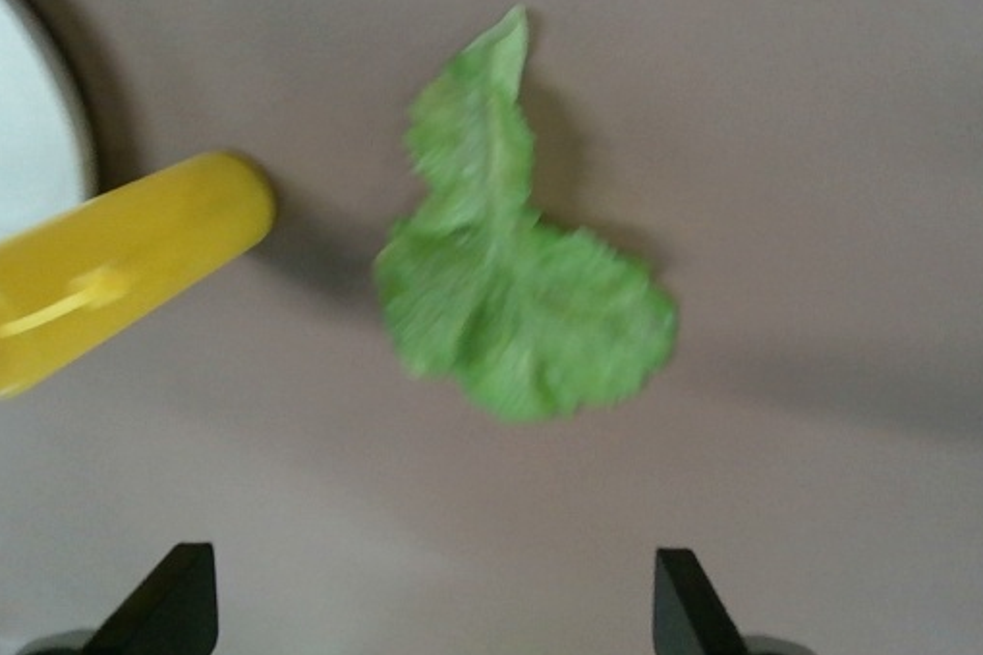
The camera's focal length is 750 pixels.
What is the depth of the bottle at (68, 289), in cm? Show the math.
Physical size: about 4.6 cm
Opposite edges: (41, 225), (93, 347)
Size in pixels = sqrt((93 - 41)^2 + (347 - 225)^2) = 133 px
Distance = focal length * physical size / size in pixels = 750 * 4.6 / 133 = 25.9 cm
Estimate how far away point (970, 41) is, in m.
0.23
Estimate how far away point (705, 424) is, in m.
0.32
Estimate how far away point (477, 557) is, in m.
0.41
